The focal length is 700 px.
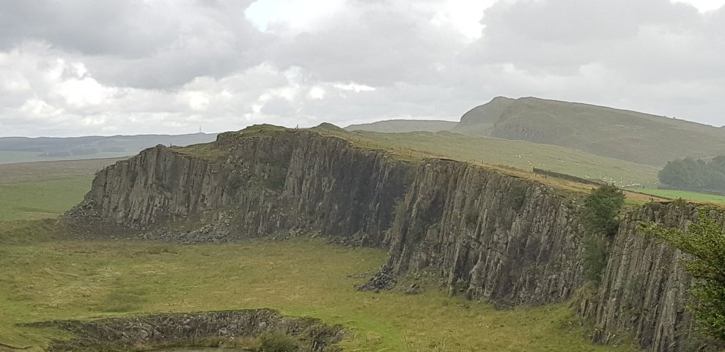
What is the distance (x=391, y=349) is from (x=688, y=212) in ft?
95.7

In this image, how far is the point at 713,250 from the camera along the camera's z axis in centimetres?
2527

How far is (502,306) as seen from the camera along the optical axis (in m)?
72.7

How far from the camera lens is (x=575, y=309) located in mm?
61930

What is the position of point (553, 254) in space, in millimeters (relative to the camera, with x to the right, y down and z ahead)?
(20209, 8255, 71239)

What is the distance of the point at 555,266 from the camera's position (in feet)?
230

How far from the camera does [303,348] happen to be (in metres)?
70.7

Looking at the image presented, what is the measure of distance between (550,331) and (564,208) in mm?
15984

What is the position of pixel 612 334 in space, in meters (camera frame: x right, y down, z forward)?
(20.06, 12.66, 53.33)

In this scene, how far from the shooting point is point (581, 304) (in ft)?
201

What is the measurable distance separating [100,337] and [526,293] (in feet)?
157

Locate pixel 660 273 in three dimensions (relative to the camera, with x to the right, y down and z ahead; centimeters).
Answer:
(2215, 722, 4947)

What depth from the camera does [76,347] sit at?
257 ft

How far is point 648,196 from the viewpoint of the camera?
2820 inches

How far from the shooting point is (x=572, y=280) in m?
67.1
